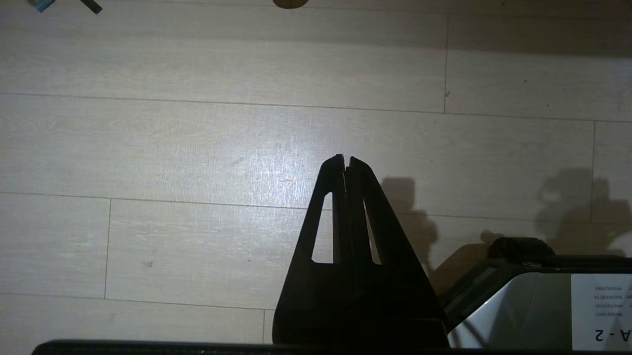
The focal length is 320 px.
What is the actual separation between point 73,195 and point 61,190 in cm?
2.6

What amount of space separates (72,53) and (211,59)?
0.285 m

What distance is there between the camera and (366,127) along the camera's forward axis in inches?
24.78

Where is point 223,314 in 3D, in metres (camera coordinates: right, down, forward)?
(-0.183, 0.264, 0.626)

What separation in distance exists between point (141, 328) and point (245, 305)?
8.41 inches

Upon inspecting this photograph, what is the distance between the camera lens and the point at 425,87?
62.9 centimetres

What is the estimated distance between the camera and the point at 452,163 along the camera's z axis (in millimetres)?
624

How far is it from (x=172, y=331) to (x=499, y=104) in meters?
0.781

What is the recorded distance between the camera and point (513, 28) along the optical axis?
0.626m

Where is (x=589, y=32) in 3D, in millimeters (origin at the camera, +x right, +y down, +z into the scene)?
(529, -286, 623)

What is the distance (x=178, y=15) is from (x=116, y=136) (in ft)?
0.893

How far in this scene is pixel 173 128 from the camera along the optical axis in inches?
25.12

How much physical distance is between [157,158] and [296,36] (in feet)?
1.202

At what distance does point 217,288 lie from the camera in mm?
628

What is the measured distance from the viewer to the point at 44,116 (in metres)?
0.644

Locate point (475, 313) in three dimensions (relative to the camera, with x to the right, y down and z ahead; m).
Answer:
(0.185, 0.157, 0.373)

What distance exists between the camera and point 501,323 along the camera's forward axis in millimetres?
371

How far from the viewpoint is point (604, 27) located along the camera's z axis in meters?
0.622
